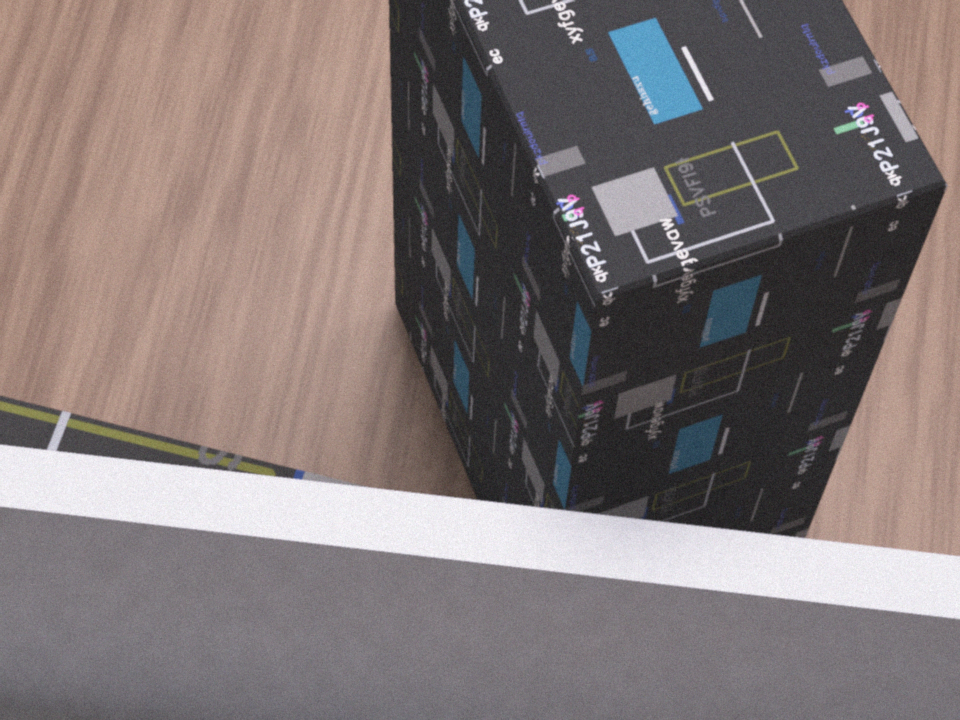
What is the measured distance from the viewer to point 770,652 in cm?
40.0

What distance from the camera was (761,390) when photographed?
40.8 centimetres

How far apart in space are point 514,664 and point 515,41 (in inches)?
4.92

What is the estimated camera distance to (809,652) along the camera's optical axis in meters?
0.398

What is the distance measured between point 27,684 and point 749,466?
163 mm

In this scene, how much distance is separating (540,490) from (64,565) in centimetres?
9.8

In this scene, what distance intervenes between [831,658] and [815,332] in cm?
6.1

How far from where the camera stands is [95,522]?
1.254 feet

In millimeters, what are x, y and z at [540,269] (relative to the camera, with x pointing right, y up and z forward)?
(11, 16, 378)

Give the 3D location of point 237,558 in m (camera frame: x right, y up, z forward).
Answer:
(-0.044, -0.036, 0.389)

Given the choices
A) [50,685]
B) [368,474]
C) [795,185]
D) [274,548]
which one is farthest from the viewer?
[368,474]

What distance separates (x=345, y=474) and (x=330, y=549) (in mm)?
138

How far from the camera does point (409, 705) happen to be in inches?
17.76

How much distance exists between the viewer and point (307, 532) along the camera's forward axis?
1.246 feet

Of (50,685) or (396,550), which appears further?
(50,685)

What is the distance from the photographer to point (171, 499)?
382 millimetres

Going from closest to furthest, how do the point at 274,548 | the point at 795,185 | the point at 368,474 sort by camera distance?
the point at 795,185
the point at 274,548
the point at 368,474

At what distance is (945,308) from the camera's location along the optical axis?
543 mm

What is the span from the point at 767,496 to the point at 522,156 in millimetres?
127

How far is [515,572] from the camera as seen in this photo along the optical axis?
380 millimetres

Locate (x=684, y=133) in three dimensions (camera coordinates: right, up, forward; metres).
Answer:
(0.034, 0.038, 0.363)

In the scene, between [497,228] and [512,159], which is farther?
[497,228]
